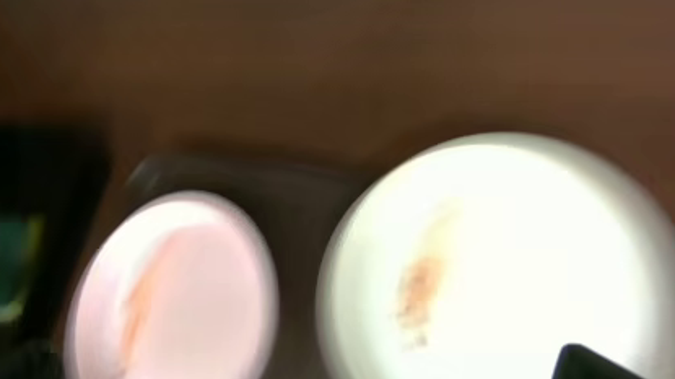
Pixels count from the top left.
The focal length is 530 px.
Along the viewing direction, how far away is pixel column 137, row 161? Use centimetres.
48.0
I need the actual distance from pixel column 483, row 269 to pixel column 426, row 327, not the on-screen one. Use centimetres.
5.0
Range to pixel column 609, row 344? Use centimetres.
29.1
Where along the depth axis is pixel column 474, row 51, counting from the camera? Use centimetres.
38.7
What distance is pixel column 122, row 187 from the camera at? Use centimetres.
47.5
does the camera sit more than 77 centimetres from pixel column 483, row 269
No
